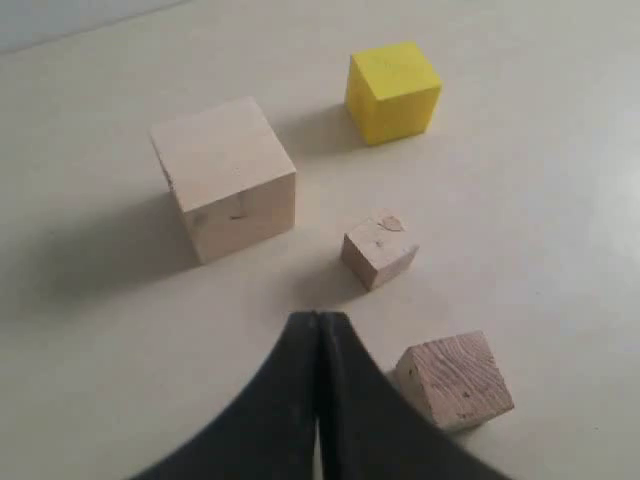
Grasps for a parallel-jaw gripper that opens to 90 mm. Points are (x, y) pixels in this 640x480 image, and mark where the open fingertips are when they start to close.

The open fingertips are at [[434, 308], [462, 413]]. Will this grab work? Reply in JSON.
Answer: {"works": false, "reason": "finger_hits_object"}

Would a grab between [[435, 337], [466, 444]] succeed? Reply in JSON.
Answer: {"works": true}

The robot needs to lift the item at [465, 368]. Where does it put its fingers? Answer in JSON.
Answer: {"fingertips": [[433, 322], [461, 465]]}

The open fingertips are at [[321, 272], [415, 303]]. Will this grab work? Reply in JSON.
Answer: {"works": false, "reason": "slips"}

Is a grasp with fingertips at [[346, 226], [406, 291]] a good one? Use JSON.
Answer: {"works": true}

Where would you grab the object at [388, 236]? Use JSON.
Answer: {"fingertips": [[330, 244], [422, 270]]}

